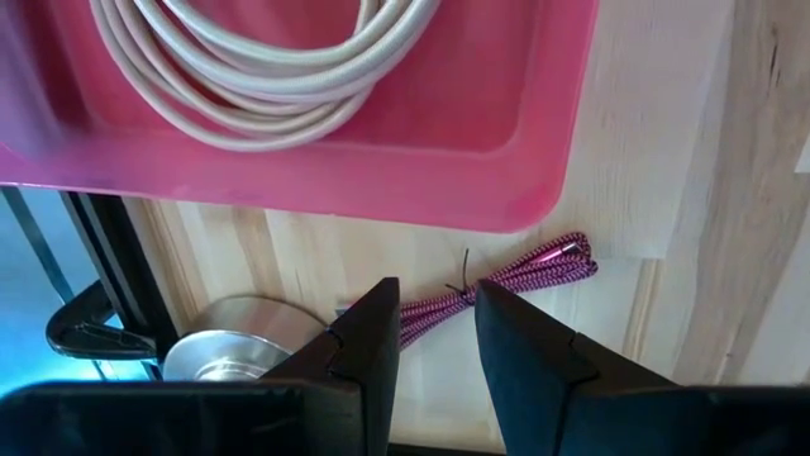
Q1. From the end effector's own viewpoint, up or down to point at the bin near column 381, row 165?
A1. The answer is up.

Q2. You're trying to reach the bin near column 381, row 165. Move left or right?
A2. Left, no doubt.

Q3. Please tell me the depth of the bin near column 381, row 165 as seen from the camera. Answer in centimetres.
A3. I'd estimate 20.6 cm.

